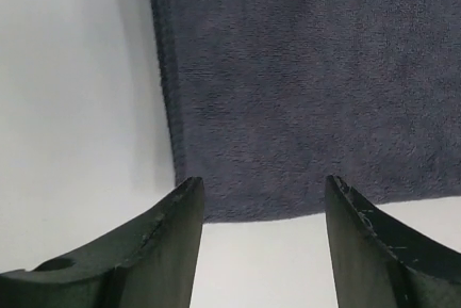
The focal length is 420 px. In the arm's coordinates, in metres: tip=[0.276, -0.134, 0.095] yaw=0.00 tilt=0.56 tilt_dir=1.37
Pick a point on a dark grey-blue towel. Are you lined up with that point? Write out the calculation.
Dark grey-blue towel: pixel (395, 34)
Where the gripper would land: (247, 127)
Error right in the image ~ 0.076 m
Error up in the image ~ 0.045 m
Image right, in the arm's axes = (cos(yaw), sin(yaw)) = (cos(0.00), sin(0.00)) = (1.000, 0.000)
Image up, in the arm's axes = (-sin(yaw), cos(yaw)) = (0.000, 1.000)
Move = error right * image right + error up * image up = 0.076 * (1.000, 0.000) + 0.045 * (0.000, 1.000) = (0.076, 0.045) m
Target = tip + move = (0.276, -0.134) + (0.076, 0.045) = (0.352, -0.089) m
Distance to move = sqrt(0.076**2 + 0.045**2) = 0.088 m
Lined up (within 0.02 m)? 0.088 >= 0.02, so no
